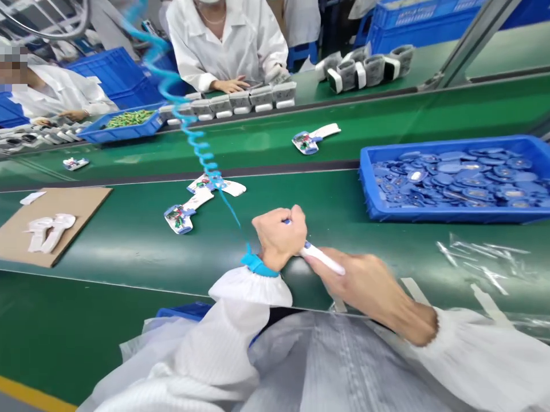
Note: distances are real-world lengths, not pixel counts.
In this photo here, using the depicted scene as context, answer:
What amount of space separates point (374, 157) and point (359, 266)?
11.25 inches

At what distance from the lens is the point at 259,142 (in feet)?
3.560

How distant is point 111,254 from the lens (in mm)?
386

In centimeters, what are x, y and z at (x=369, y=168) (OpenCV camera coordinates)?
(16.3, -8.8, 33.7)

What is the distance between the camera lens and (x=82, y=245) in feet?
1.373

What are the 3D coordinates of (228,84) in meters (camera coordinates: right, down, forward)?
(-0.209, -0.723, 0.765)

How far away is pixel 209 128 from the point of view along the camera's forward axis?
0.757 metres

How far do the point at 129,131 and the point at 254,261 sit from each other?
82.6 centimetres

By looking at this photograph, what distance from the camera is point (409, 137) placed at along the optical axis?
753 mm

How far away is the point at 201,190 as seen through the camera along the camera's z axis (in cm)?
44.0

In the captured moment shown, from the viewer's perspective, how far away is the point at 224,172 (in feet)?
1.542

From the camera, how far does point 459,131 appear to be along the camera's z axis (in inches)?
29.38

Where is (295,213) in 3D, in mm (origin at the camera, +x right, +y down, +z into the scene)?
(30, 16, 284)

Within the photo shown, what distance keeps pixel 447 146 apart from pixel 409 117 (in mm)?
412

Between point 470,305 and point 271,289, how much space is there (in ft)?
0.896

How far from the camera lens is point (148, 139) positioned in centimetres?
74.2
